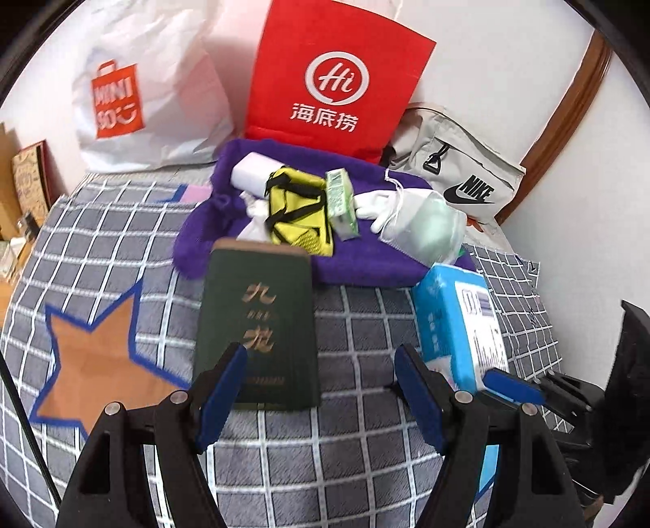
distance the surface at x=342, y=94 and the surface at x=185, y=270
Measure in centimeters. Somewhere around 30.0 cm.
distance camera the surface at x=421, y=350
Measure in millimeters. 251 mm.
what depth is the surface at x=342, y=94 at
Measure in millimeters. Looks like 273 mm.
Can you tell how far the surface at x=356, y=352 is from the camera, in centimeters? About 22.8 cm from the camera.
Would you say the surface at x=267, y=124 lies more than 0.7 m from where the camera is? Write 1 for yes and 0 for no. 0
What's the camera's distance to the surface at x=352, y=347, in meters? Somewhere near 0.230 m.
